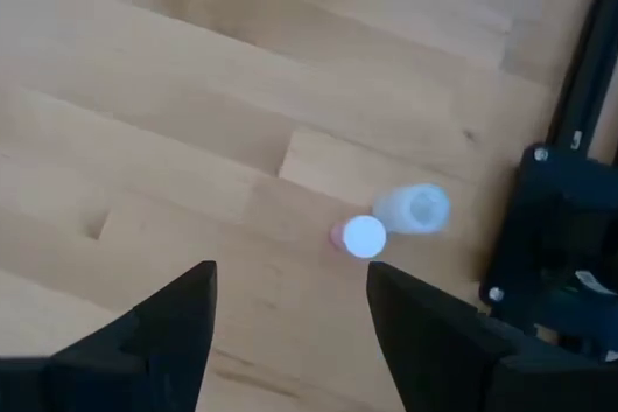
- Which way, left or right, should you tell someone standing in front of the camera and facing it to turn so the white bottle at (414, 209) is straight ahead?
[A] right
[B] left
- [B] left
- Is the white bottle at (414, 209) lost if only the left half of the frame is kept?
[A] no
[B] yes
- [B] yes
